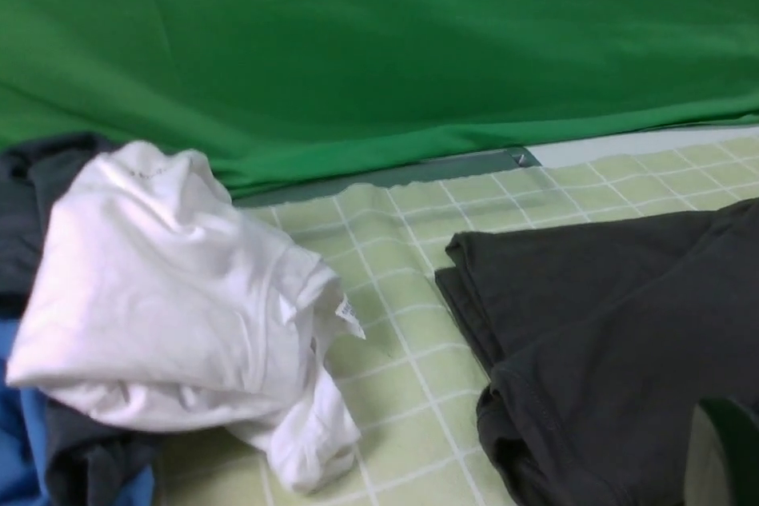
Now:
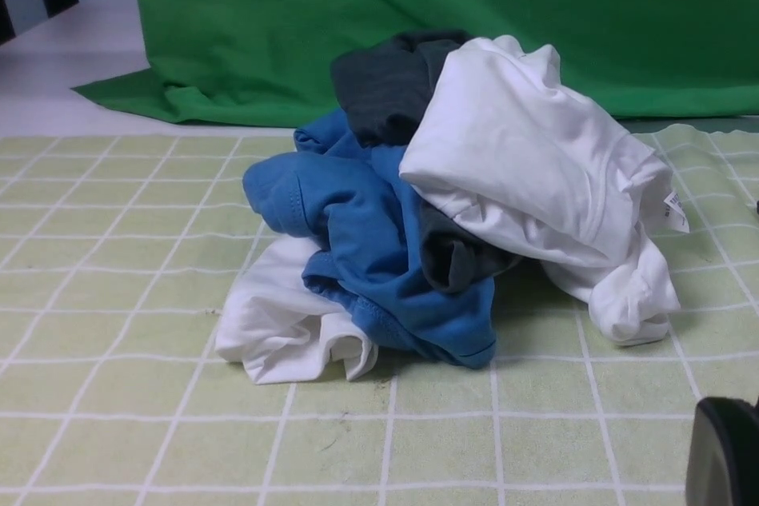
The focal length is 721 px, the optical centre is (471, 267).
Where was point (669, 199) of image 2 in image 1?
[340, 310]
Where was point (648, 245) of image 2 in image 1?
[322, 375]
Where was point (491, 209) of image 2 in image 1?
[134, 389]
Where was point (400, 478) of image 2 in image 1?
out of view
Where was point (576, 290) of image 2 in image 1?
[254, 438]
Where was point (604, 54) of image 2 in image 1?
[271, 115]
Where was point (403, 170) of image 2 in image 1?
[10, 375]
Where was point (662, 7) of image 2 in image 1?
[321, 64]
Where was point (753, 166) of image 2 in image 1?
[430, 224]
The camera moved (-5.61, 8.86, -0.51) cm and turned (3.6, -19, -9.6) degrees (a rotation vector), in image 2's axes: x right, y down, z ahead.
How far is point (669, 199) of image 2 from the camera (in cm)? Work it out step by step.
In image 1: (340, 310)
Lens distortion: small
Corrected for the turn = (340, 310) rotated by (-3.6, 19, 9.6) degrees = (571, 353)
Parallax in y = 353 − 199 = 154 px
Pixels from centre = 353 − 267 = 86 px
Depth = (focal length × move down − pixels from centre × move ahead) / parallax = (721 × 8.86 − 86 × (-0.51)) / 154 = (6388.06 − (-43.86)) / 154 = 6431.92 / 154 = 41.8 cm
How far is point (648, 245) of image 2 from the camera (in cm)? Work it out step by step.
In image 1: (322, 375)
Lens distortion: small
Corrected for the turn = (322, 375) rotated by (-3.6, 19, 9.6) degrees = (543, 414)
Parallax in y = 414 − 245 = 169 px
Pixels from centre = 414 − 267 = 147 px
Depth = (focal length × move down − pixels from centre × move ahead) / parallax = (721 × 8.86 − 147 × (-0.51)) / 169 = (6388.06 − (-74.97)) / 169 = 6463.03 / 169 = 38.2 cm
